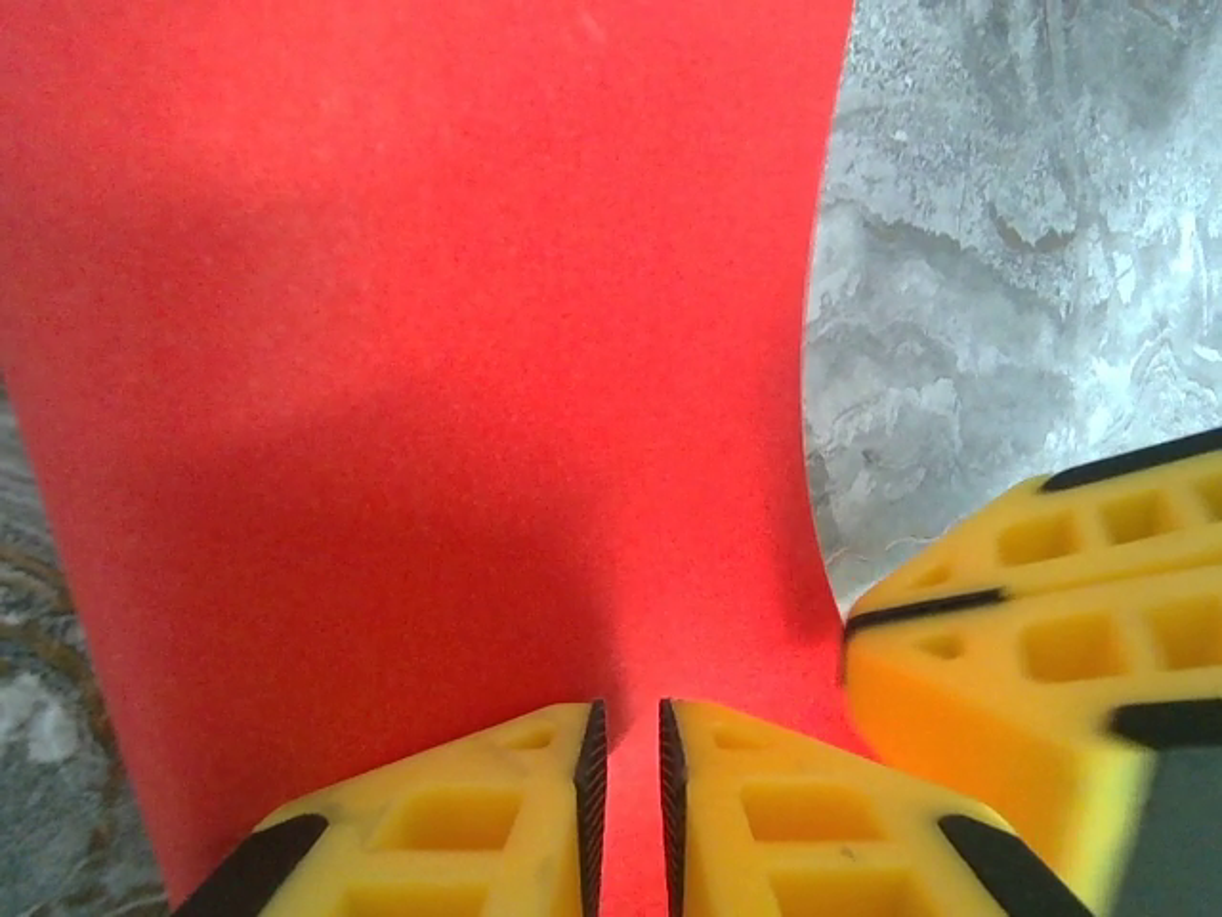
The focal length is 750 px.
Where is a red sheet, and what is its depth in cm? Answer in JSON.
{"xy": [401, 300], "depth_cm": 7.0}
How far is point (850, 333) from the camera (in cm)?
12.1
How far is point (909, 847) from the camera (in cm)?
5.7
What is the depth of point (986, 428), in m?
0.153
